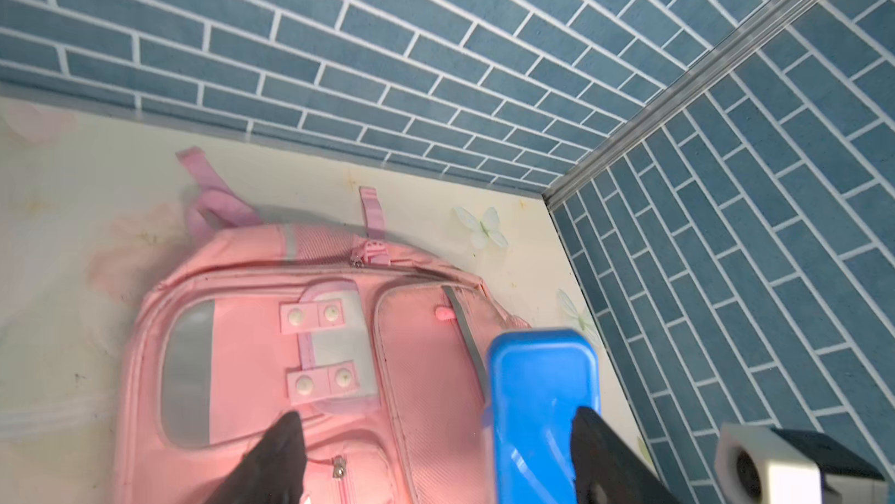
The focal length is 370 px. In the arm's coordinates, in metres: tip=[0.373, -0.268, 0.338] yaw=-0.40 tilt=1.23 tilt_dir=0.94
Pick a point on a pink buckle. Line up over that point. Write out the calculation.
Pink buckle: pixel (329, 381)
Spot straight below the gripper: (218, 493)
Offset right in the picture: about 0.052 m
Offset up in the picture: about 0.072 m
Picture right, in the arm's axes = (cos(yaw), sin(yaw)) = (cos(-0.40), sin(-0.40)) = (0.921, -0.389)
Picture up, in the arm's axes = (-sin(yaw), cos(yaw)) = (0.389, 0.921)
Move = offset right * picture right + offset up * picture up = 0.052 * (0.921, -0.389) + 0.072 * (0.389, 0.921) = (0.076, 0.046) m
Target = tip + move = (0.373, -0.268) + (0.076, 0.046) = (0.449, -0.222) m
Distance to move = sqrt(0.076^2 + 0.046^2) = 0.089 m
Already lined up (within 0.02 m)? 0.089 >= 0.02, so no
